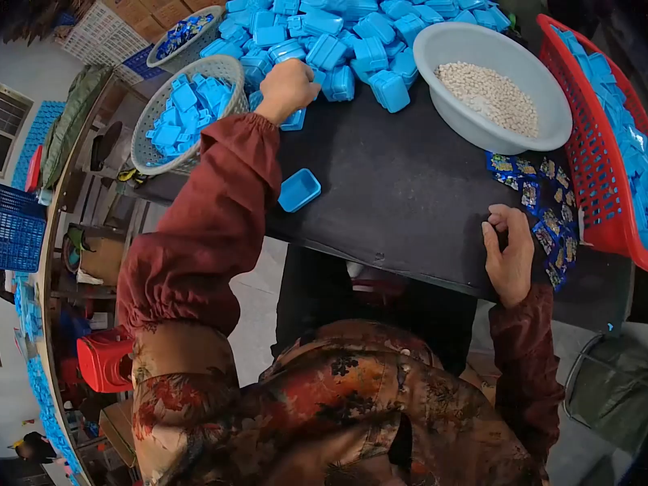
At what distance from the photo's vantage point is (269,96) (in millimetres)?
258

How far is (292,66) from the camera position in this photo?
24.9 centimetres

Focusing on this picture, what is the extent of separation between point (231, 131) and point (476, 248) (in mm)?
319

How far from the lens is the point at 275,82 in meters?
0.256

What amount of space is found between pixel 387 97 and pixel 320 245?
0.231 meters

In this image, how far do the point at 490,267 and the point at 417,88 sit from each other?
29.7cm

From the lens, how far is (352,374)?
22.5cm

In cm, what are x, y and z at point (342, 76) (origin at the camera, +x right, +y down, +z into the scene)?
(3.1, -25.6, 31.9)

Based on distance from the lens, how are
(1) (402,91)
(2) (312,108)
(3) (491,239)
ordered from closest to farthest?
(3) (491,239) < (1) (402,91) < (2) (312,108)

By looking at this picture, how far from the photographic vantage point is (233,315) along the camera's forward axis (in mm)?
234

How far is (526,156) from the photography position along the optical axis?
27.4 cm

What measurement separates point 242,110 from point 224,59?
4.19 inches

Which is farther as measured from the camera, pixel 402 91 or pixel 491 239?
pixel 402 91

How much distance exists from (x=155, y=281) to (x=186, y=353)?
6.6cm

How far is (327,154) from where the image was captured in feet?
1.141

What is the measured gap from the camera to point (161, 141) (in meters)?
0.328

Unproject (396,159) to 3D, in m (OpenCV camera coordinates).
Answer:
(0.101, -0.116, 0.323)

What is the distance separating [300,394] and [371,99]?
15.75 inches

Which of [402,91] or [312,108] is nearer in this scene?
[402,91]

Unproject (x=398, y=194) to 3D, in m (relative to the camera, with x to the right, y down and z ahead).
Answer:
(0.098, -0.065, 0.315)

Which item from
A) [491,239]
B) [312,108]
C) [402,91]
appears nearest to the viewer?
[491,239]

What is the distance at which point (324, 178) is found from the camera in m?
0.343
